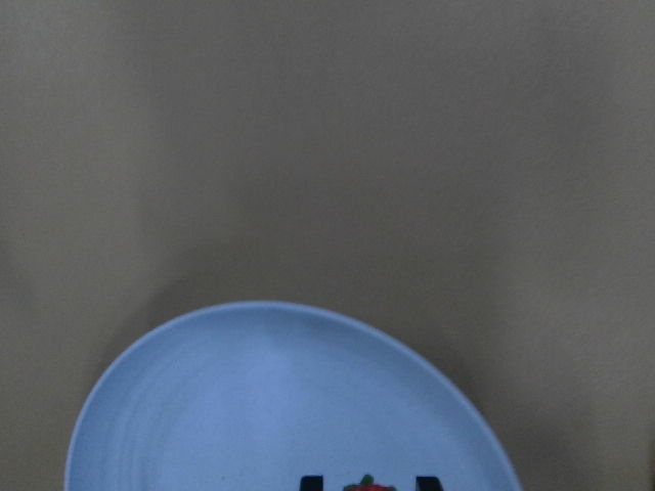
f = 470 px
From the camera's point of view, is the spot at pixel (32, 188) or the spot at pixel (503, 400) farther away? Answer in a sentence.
Of the spot at pixel (503, 400) and the spot at pixel (32, 188), the one sitting further away is the spot at pixel (32, 188).
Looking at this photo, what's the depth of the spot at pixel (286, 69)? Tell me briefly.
The depth of the spot at pixel (286, 69) is 0.211 m.
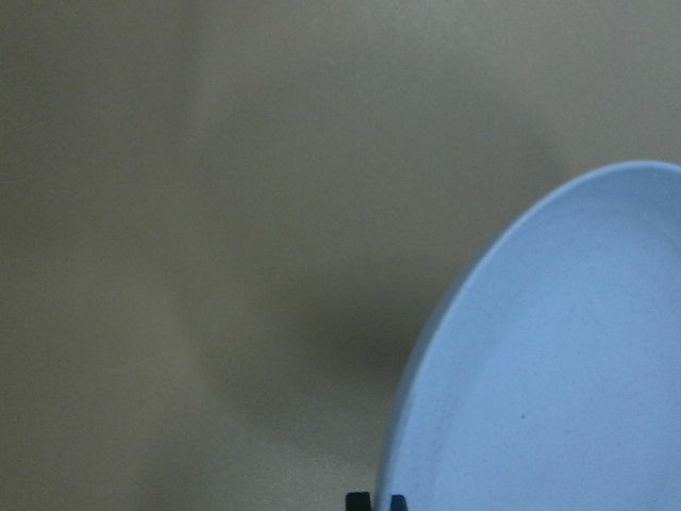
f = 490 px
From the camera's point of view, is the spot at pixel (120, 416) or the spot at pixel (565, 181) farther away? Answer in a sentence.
Of the spot at pixel (565, 181) and the spot at pixel (120, 416), the one sitting further away is the spot at pixel (565, 181).
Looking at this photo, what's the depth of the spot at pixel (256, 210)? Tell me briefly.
The depth of the spot at pixel (256, 210) is 0.244 m.
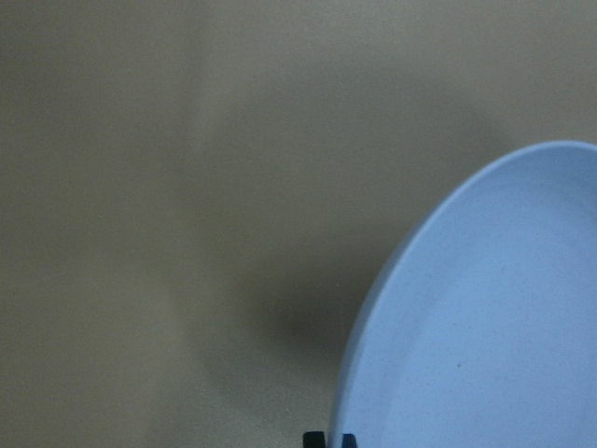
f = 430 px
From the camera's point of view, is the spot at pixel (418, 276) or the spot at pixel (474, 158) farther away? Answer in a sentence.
Of the spot at pixel (474, 158) and the spot at pixel (418, 276), the one sitting further away is the spot at pixel (474, 158).
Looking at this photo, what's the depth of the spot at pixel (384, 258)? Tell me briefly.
The depth of the spot at pixel (384, 258) is 0.255 m.
